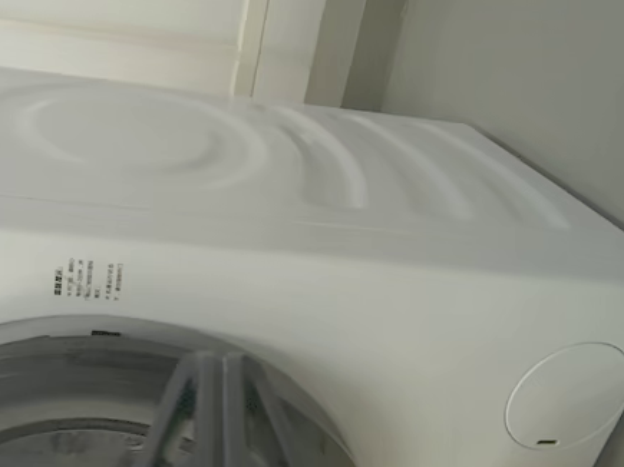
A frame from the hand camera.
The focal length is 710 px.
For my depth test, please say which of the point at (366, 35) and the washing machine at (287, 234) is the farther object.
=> point at (366, 35)
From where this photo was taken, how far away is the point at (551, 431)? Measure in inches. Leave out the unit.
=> 24.8
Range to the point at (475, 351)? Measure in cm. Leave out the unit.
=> 56.3
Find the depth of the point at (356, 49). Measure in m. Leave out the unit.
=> 1.179
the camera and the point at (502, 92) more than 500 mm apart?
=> yep
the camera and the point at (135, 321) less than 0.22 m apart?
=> nope
